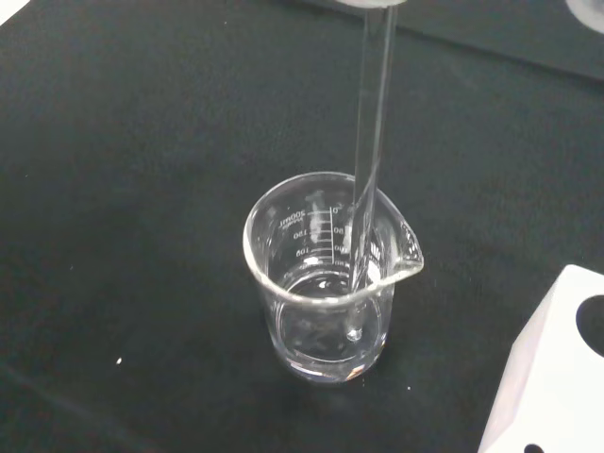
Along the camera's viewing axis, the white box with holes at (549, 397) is 215 mm out.
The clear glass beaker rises 96 mm from the table.
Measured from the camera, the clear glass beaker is 291 mm away.
